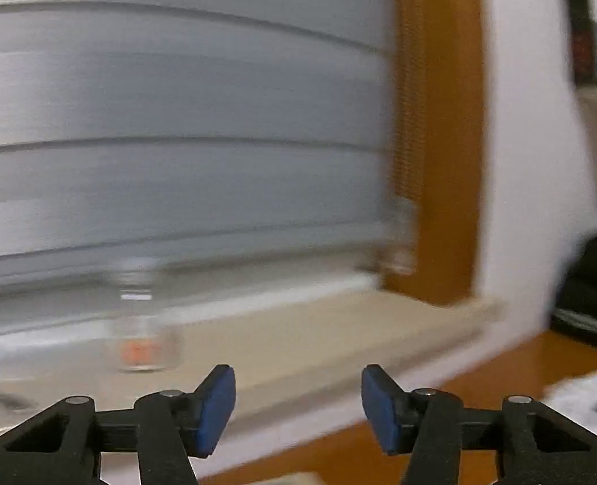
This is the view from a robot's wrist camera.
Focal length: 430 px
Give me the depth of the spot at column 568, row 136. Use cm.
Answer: Approximately 65.4 centimeters.
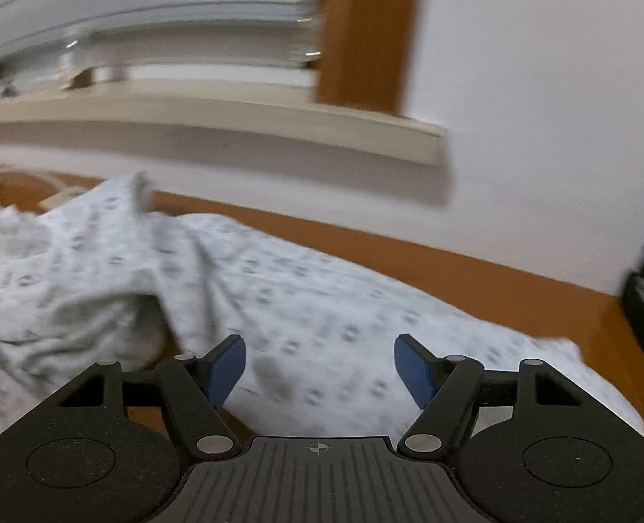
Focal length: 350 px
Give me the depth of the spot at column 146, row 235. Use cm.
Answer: Approximately 18.3 centimeters.
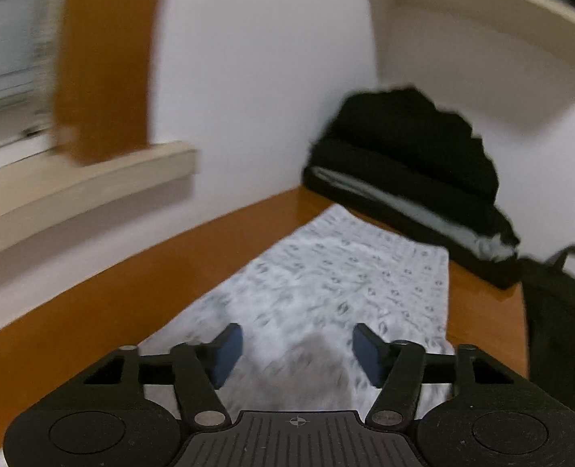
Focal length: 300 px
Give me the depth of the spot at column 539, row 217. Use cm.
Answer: Approximately 53.5 centimeters.
